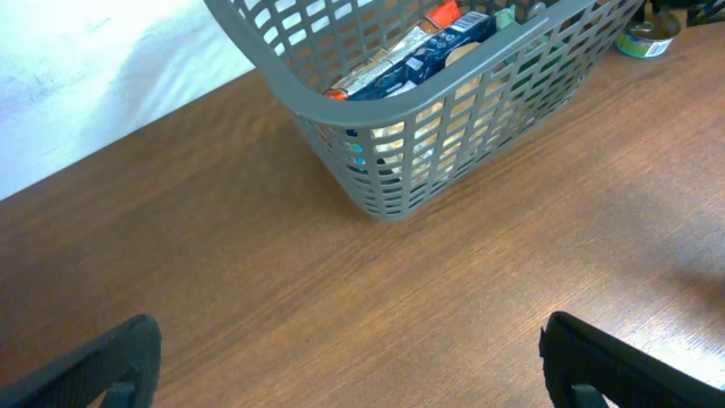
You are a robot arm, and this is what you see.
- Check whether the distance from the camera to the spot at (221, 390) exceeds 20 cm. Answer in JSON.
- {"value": true}
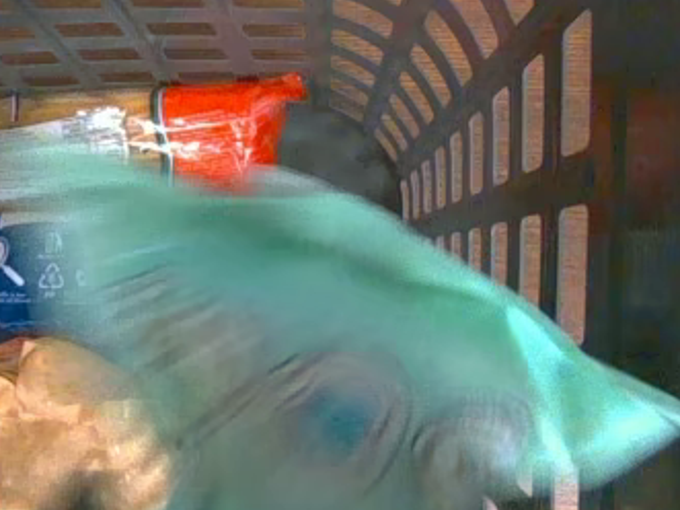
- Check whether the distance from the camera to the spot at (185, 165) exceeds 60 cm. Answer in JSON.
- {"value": false}
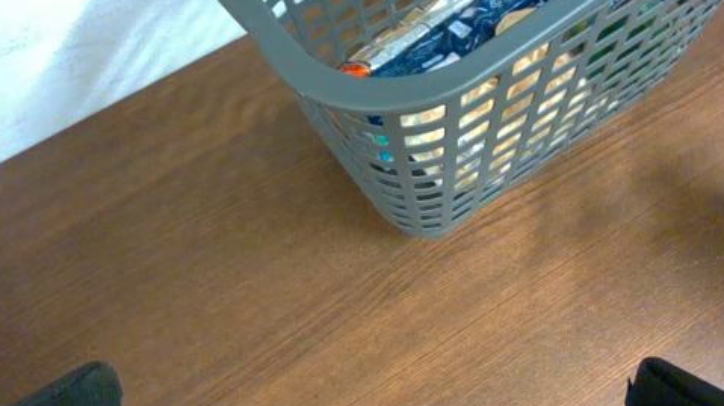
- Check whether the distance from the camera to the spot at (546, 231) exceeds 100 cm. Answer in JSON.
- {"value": false}
